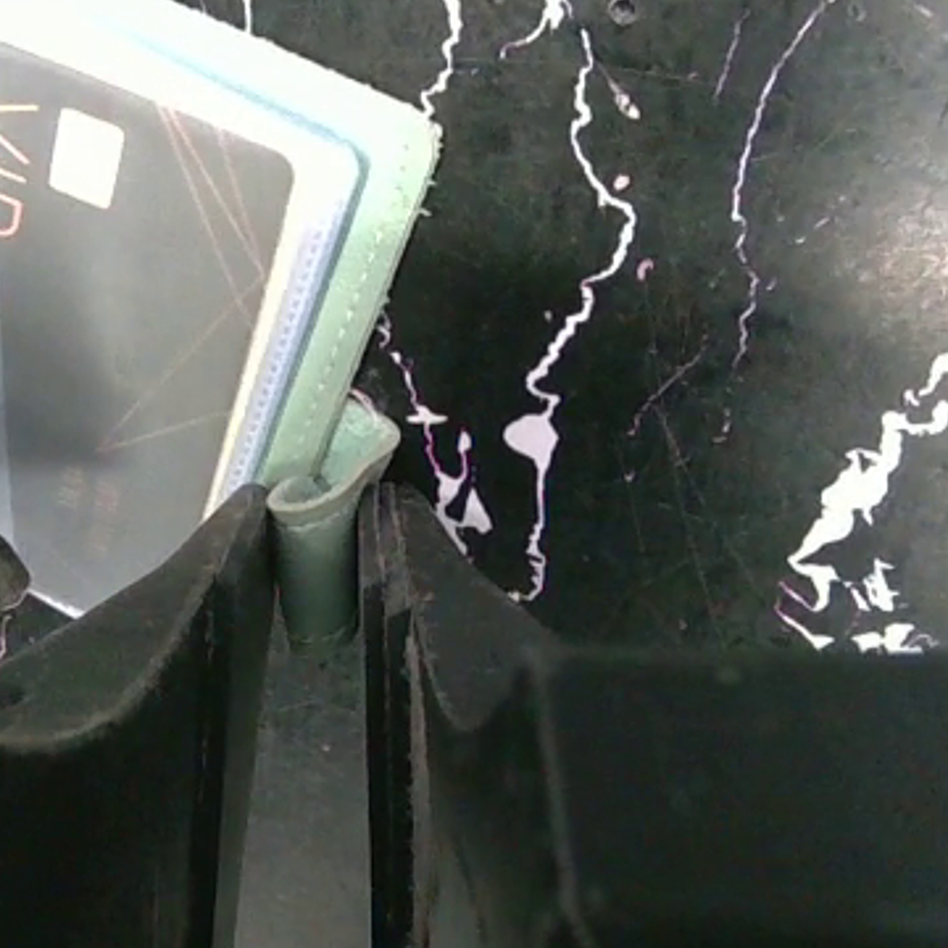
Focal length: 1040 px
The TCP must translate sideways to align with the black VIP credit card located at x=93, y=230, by 3.0 centimeters to the left.
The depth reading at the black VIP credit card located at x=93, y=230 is 14.2 centimeters.
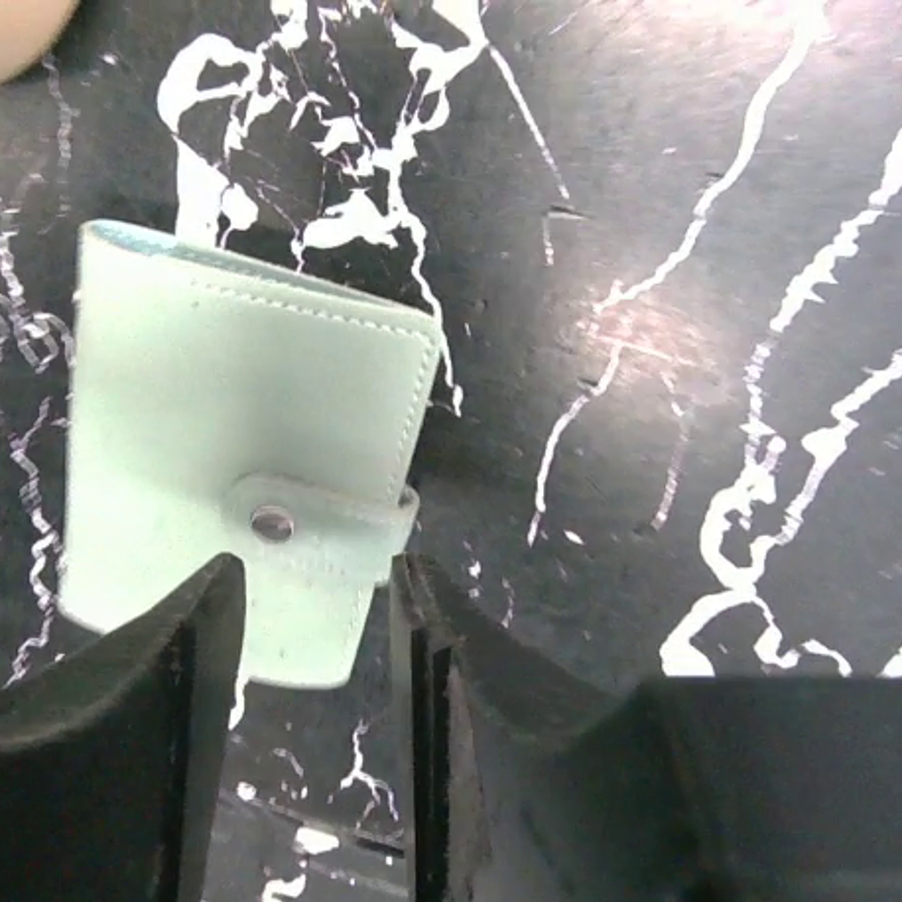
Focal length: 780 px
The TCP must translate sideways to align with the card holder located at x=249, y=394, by 1.4 centimeters to the left.
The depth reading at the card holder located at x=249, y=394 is 16.5 centimeters.
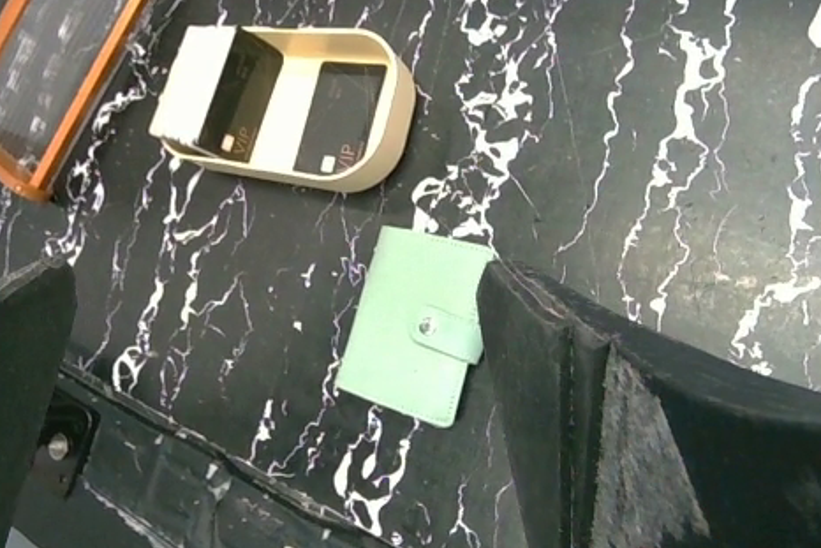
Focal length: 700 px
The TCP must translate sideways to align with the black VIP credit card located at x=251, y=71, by 3.1 centimeters to the left.
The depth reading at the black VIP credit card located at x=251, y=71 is 49.7 centimeters.
